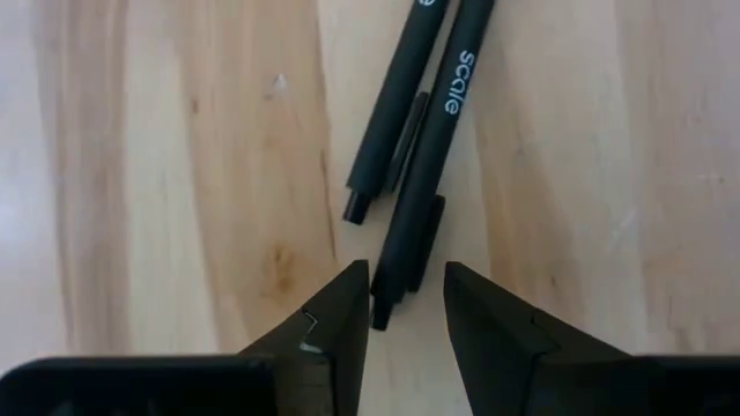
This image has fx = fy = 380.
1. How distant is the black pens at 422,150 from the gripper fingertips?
I estimate 37 millimeters.
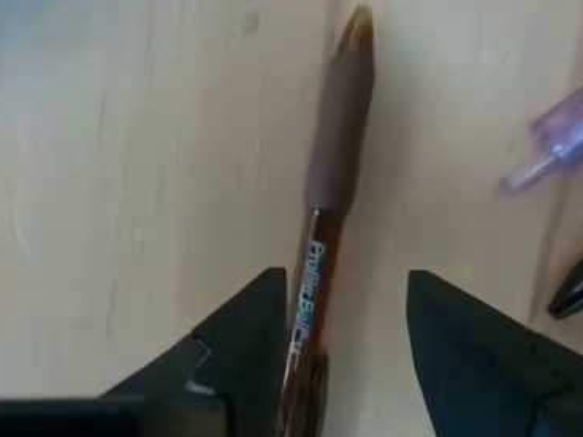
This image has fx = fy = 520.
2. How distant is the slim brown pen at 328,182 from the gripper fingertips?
I estimate 26 millimeters.
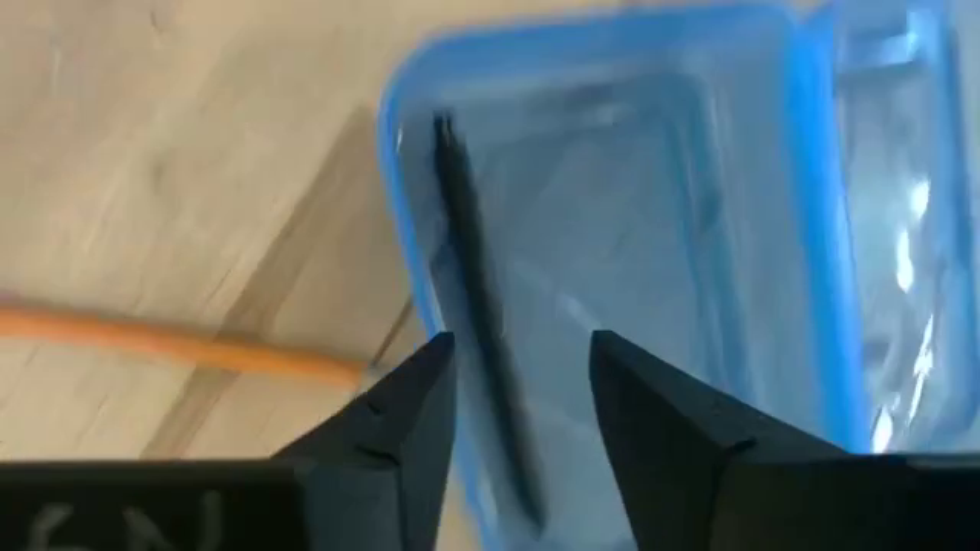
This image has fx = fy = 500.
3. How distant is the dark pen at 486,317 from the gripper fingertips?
I estimate 59 millimeters.
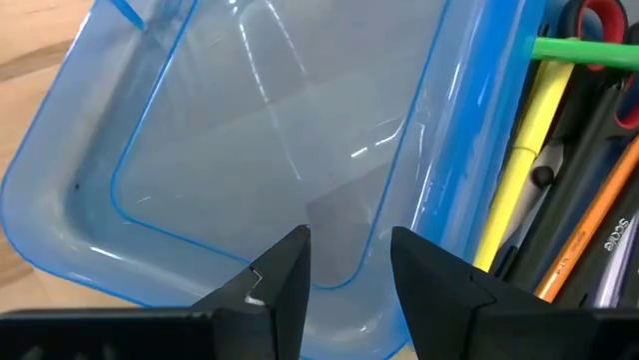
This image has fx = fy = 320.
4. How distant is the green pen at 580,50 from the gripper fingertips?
I estimate 150 millimeters.
